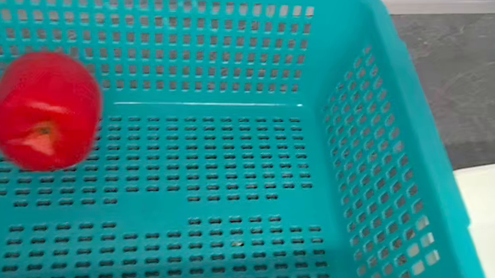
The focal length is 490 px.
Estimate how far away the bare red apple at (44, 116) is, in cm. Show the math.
Physical size ≈ 7.8 cm
Opposite edges: (32, 171), (59, 53)
Size in the image = sqrt((59 - 32)^2 + (171 - 53)^2) = 121 px
Depth = focal length * physical size / size in the image = 490 * 7.8 / 121 = 31.6 cm
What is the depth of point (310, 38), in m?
0.395
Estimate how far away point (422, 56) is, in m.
0.512
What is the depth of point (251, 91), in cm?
42.1
